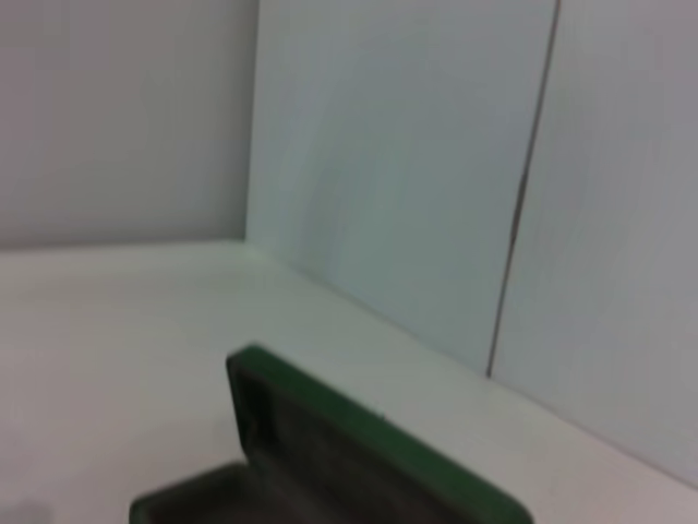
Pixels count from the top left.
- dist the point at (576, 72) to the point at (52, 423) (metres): 0.357
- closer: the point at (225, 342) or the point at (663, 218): point at (663, 218)
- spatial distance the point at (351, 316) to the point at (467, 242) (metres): 0.135
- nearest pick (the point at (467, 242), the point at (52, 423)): point at (52, 423)
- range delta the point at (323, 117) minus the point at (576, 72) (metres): 0.198
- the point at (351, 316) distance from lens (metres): 0.563
